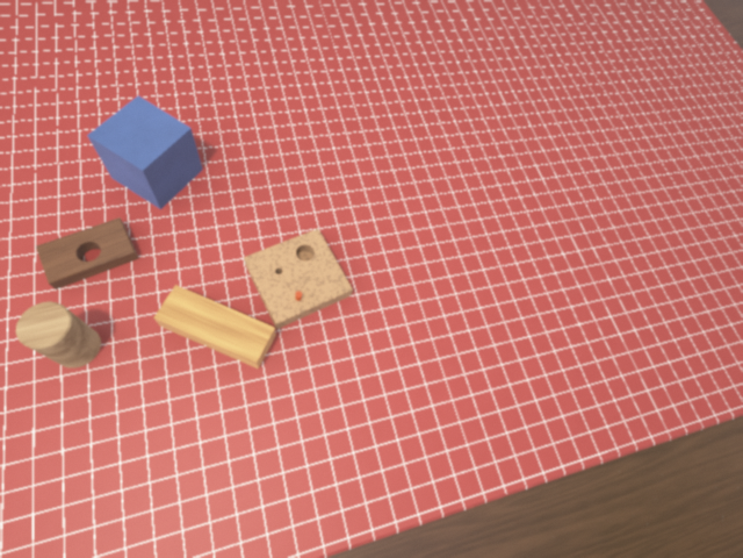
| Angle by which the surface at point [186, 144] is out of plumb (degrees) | 0 |
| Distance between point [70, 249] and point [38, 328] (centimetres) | 8.5 |
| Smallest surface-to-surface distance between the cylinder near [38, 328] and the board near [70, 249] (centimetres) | 3.5 |
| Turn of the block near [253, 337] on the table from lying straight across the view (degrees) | 21 |
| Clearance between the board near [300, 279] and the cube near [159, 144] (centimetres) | 8.6 |
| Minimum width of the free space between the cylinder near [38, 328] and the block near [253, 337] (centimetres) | 4.0 |
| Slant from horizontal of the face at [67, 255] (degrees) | 0 |
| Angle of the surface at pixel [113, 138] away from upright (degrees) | 90 |
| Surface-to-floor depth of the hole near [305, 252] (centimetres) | 1.1 |
